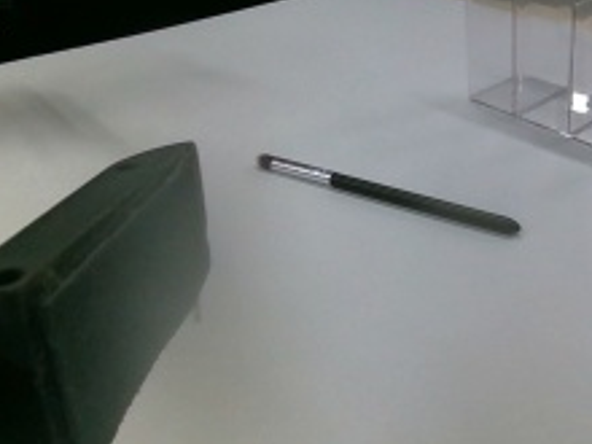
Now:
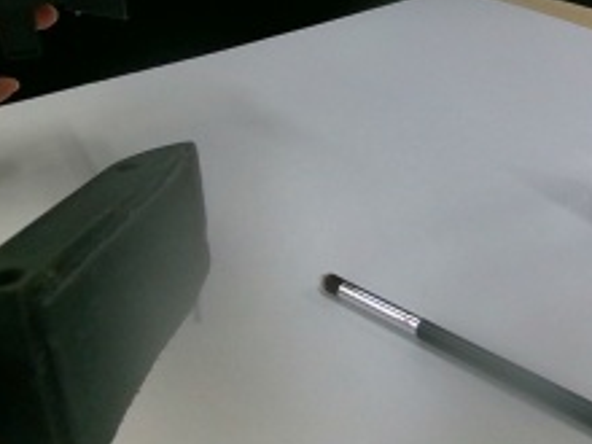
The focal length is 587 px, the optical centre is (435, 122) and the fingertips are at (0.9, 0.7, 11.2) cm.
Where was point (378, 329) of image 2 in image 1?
[301, 185]
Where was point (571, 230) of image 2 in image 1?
[449, 124]
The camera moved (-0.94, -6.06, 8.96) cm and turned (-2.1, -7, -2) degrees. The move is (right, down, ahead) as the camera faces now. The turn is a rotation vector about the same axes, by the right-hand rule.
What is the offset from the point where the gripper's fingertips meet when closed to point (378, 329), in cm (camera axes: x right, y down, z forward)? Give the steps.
In image 1: (301, 185)
Lens distortion: small
Without the rotation = (301, 185) rotated by (2.1, 7, 2) degrees = (373, 159)
Disparity in y = 159 - 329 = -170 px
Pixels from centre = 159 - 122 = 37 px
Depth = (focal length · move down - pixels from centre · move ahead) / disparity = (587 · (-6.06) - 37 · 8.96) / (-170) = (-3557.22 - 331.52) / (-170) = -3888.74 / (-170) = 22.9 cm
Right of the camera = (x - centre x) · depth / focal length = (378 - 435) · 22.9 / 587 = -2.2 cm
Down from the camera = (y - centre y) · depth / focal length = (329 - 122) · 22.9 / 587 = 8.1 cm
Offset = (right, down, depth) - fingertips = (-2.2, 8.1, 22.9) - (0.9, 0.7, 11.2) = (-3.1, 7.4, 11.7) cm
Is that point where the fingertips would close? no
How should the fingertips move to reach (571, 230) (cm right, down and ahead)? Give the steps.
In image 1: (449, 124)
Lens distortion: small
Without the rotation = (449, 124) rotated by (2.1, 7, 2) degrees = (522, 104)
Disparity in y = 104 - 230 = -126 px
Pixels from centre = 104 - 122 = -18 px
Depth = (focal length · move down - pixels from centre · move ahead) / disparity = (587 · (-6.06) - (-18) · 8.96) / (-126) = (-3557.22 - (-161.28)) / (-126) = -3395.94 / (-126) = 27.0 cm
Right of the camera = (x - centre x) · depth / focal length = (571 - 435) · 27.0 / 587 = 6.3 cm
Down from the camera = (y - centre y) · depth / focal length = (230 - 122) · 27.0 / 587 = 5.0 cm
Offset = (right, down, depth) - fingertips = (6.3, 5.0, 27.0) - (0.9, 0.7, 11.2) = (5.4, 4.3, 15.8) cm
Is that point where the fingertips would close? no
